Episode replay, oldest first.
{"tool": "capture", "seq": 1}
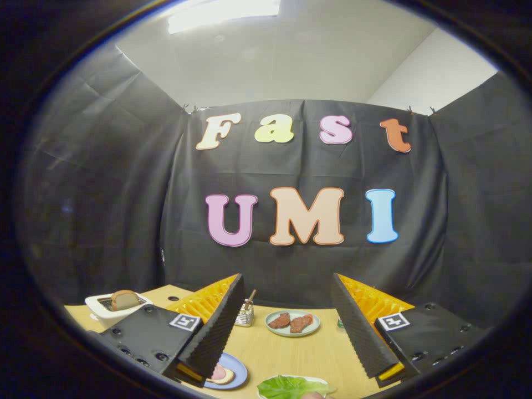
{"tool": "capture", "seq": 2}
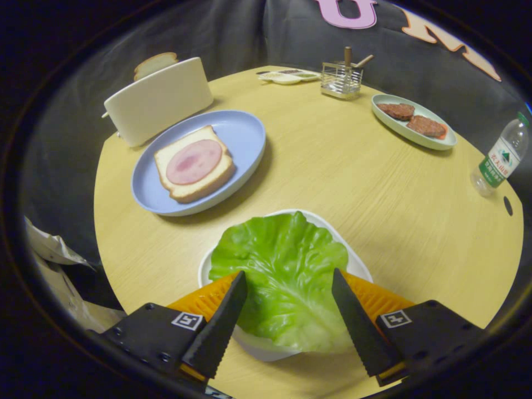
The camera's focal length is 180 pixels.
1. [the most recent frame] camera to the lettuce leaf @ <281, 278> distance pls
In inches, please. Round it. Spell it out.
five inches
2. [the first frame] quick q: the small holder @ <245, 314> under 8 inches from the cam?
no
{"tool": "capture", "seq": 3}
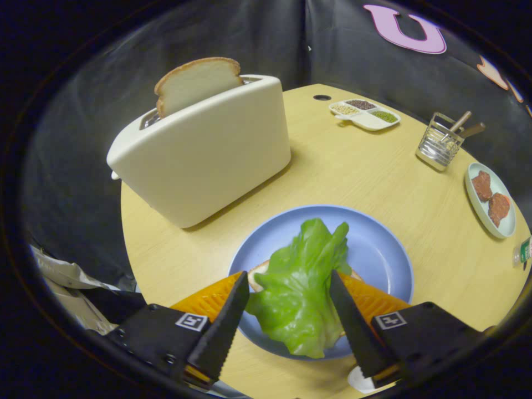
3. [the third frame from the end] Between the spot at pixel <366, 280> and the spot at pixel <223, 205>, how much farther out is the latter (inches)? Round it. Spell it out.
twelve inches
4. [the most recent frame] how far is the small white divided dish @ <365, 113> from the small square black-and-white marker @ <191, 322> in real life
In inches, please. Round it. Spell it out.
twenty inches
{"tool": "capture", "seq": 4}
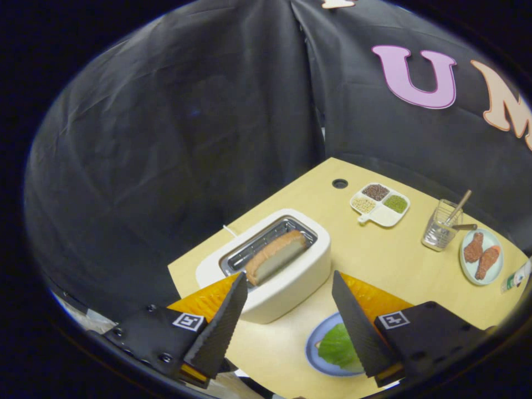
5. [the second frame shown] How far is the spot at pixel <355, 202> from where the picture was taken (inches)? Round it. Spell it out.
eight inches
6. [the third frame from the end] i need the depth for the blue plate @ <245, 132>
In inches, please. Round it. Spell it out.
ten inches
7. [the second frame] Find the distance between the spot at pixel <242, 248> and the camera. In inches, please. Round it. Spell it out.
six inches
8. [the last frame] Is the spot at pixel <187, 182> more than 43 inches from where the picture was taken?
no
